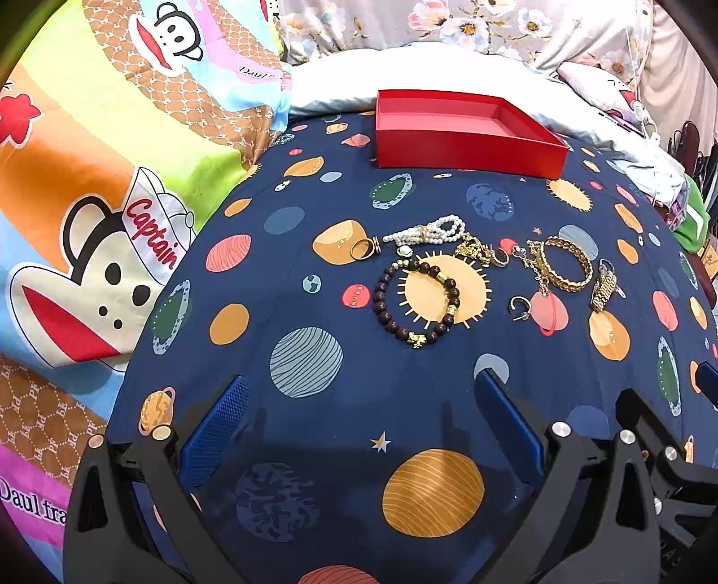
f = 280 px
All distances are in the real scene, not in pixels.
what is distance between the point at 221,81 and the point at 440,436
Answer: Roughly 63.7 cm.
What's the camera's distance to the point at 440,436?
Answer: Its depth is about 13.1 cm.
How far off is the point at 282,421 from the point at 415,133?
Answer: My estimate is 28.5 cm.
